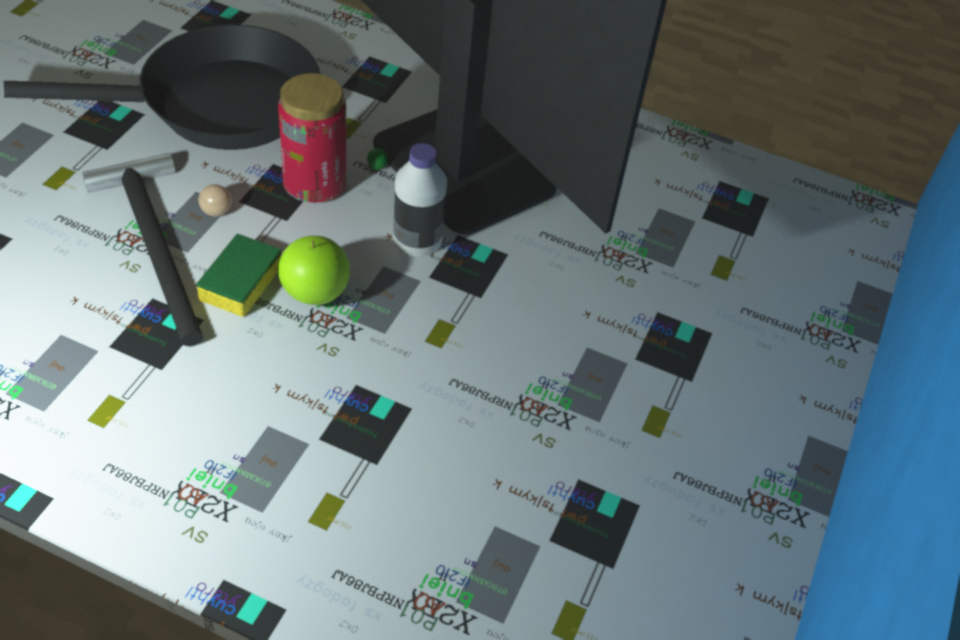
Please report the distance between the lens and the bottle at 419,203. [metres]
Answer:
about 1.34 metres
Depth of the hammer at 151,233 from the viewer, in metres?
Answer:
about 1.36 metres
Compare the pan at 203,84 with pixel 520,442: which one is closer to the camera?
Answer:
pixel 520,442
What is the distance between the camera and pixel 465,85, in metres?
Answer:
about 1.37 metres
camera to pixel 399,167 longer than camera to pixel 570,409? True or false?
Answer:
true
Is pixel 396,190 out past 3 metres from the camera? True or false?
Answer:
false
